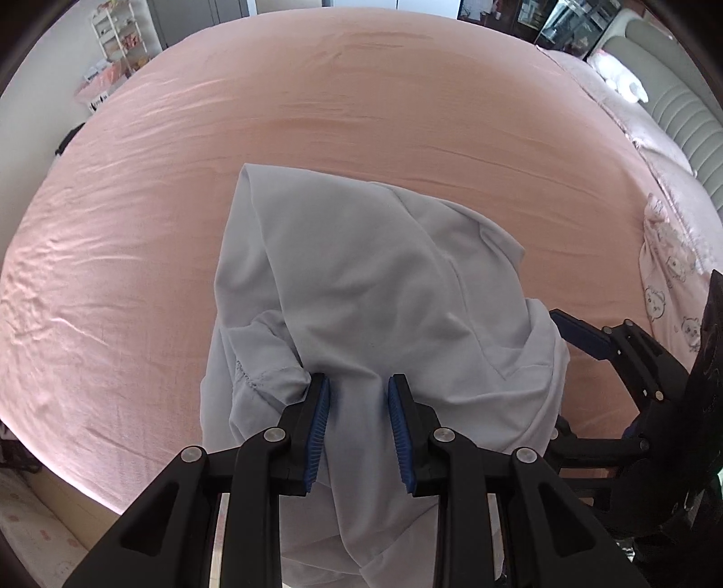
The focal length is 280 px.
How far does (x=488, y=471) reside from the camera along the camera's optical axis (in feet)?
0.212

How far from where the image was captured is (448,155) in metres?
0.237

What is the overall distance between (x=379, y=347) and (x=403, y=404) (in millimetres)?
34

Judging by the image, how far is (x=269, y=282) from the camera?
12.7 centimetres

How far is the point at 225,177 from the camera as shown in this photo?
21.9cm

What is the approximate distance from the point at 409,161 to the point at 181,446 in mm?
299

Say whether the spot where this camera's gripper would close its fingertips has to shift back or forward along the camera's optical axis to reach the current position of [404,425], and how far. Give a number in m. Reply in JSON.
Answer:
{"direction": "back", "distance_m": 0.044}

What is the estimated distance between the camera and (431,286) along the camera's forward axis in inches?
5.02

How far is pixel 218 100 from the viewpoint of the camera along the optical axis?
0.278 meters

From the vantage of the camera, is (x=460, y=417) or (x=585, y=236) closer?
(x=460, y=417)

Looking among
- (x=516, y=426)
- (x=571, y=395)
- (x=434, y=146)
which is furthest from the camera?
(x=434, y=146)

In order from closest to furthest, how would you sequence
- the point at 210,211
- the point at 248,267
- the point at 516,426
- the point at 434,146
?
the point at 516,426
the point at 248,267
the point at 210,211
the point at 434,146

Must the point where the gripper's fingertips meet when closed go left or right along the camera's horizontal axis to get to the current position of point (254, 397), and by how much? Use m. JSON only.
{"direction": "left", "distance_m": 0.043}

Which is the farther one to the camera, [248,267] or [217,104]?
[217,104]

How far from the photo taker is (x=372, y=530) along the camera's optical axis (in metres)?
0.106

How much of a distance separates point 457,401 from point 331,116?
301 millimetres

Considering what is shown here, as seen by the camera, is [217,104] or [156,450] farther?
[217,104]

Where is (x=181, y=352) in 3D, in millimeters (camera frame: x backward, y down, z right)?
(-165, 30, -124)

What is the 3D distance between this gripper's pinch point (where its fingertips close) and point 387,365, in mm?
17

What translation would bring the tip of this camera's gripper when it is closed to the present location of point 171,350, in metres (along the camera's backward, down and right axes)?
(-0.035, -0.005, -0.133)

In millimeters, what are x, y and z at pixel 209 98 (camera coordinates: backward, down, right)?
(-282, -314, -222)

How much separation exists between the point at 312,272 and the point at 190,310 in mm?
115

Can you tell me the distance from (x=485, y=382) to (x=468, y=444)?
5.7 cm

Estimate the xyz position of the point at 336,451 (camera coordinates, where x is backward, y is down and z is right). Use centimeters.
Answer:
(-11.6, 6.6, -1.0)

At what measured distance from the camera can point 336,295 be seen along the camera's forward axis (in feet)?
0.405

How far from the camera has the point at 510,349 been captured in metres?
0.127
